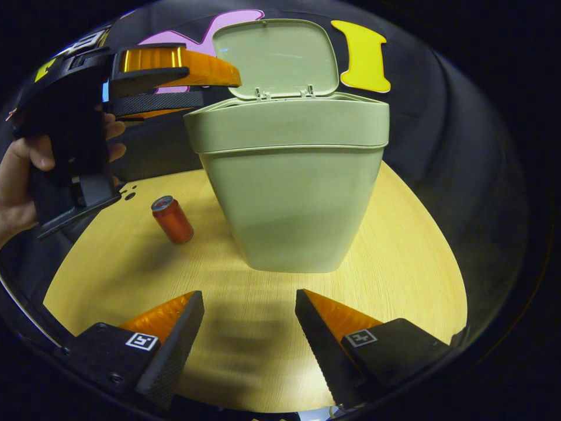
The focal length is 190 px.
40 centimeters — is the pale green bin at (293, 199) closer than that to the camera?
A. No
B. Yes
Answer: B.
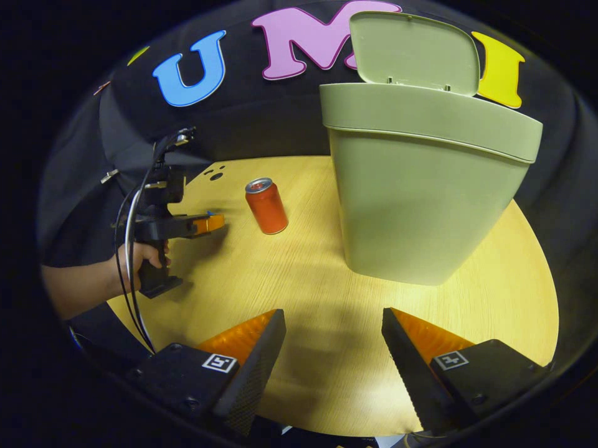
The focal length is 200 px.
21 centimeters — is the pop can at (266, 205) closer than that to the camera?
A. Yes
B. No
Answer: B.
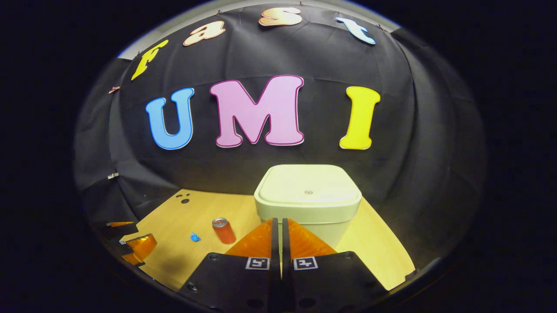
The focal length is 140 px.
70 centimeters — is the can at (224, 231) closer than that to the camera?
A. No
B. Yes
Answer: B.
